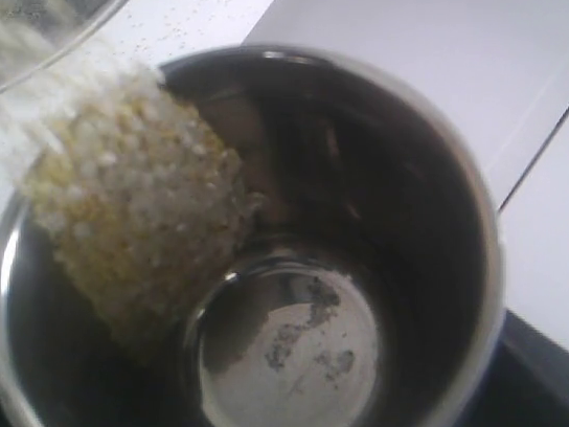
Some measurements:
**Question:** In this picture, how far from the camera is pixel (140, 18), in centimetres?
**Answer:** 31.5 centimetres

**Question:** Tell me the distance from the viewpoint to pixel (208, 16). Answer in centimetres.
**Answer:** 38.4 centimetres

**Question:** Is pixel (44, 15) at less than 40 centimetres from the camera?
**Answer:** Yes

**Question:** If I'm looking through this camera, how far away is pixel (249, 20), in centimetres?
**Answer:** 45.1 centimetres

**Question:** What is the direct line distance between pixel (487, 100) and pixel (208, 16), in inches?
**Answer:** 26.8 inches

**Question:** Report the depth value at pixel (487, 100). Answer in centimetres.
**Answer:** 91.7 centimetres

